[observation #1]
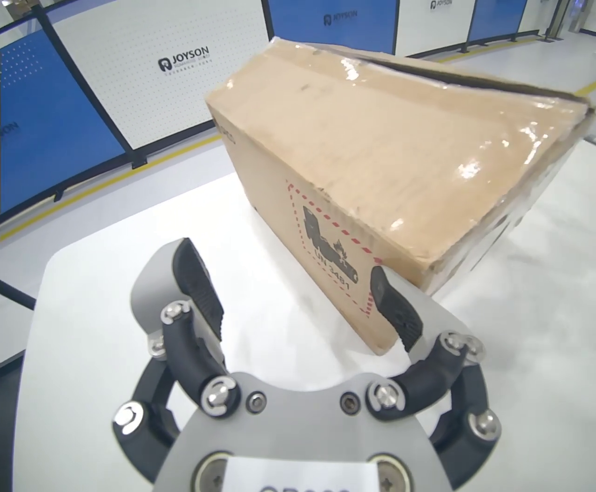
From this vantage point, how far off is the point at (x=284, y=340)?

237 millimeters.

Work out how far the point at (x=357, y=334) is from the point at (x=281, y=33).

2567 millimeters.

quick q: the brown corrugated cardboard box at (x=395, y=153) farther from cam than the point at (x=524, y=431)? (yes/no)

No.

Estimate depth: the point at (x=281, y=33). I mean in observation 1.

1867 millimeters.

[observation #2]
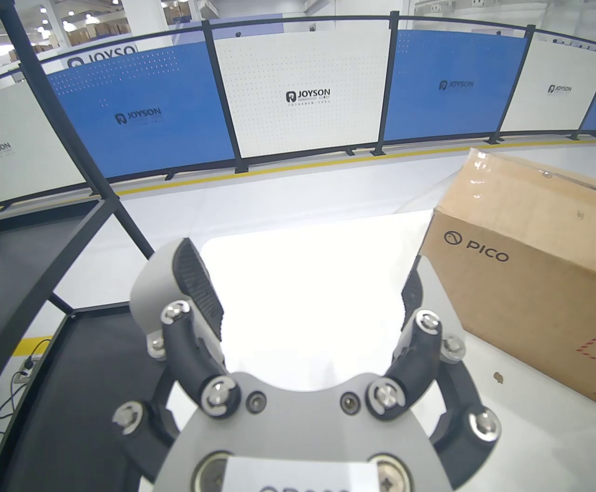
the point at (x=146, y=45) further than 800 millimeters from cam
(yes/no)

Yes.

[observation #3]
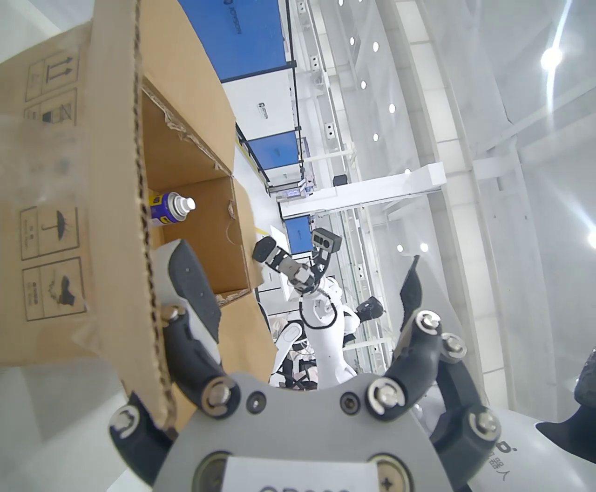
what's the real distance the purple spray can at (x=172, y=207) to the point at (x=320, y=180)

6431 millimeters.

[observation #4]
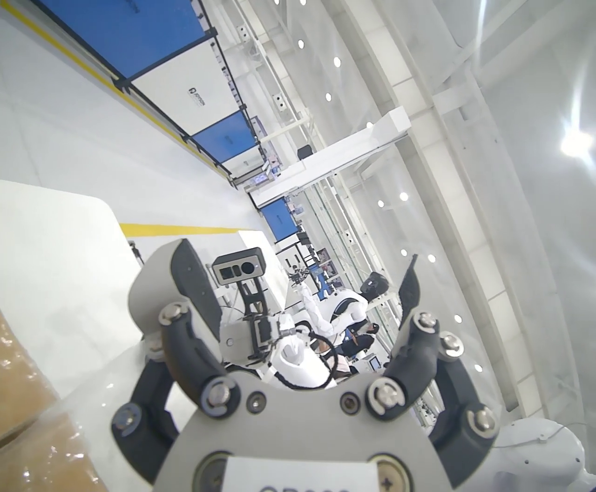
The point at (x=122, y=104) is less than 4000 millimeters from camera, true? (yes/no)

Yes.

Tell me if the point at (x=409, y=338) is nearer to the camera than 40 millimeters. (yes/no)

No.

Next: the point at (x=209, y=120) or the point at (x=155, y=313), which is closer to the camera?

The point at (x=155, y=313).

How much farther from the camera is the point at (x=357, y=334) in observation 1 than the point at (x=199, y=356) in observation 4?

157 millimeters.

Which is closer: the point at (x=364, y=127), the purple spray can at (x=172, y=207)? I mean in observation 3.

The purple spray can at (x=172, y=207).

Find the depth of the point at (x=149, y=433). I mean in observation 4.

63 millimeters.

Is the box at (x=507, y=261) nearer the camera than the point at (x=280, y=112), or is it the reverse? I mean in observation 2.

The box at (x=507, y=261).

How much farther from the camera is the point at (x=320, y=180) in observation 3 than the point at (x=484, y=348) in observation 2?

6174 millimeters.

